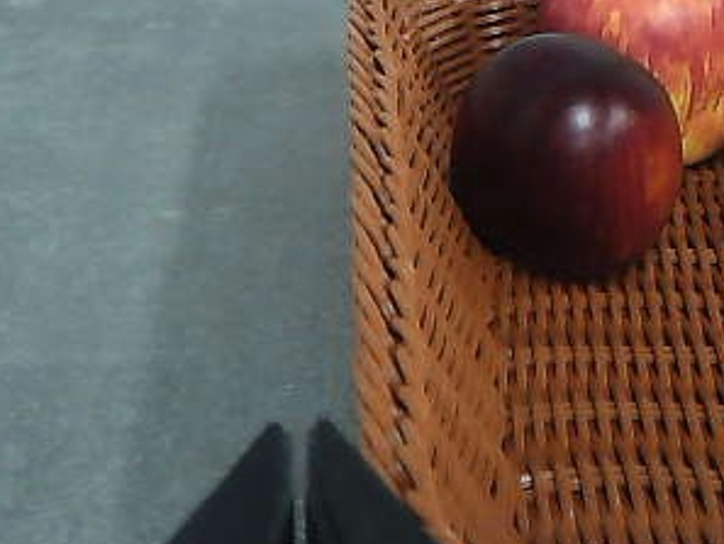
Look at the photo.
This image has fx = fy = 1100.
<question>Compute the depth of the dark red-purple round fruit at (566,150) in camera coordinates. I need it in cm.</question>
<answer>Maybe 28.9 centimeters.</answer>
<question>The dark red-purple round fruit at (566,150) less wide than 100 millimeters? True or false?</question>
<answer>true</answer>
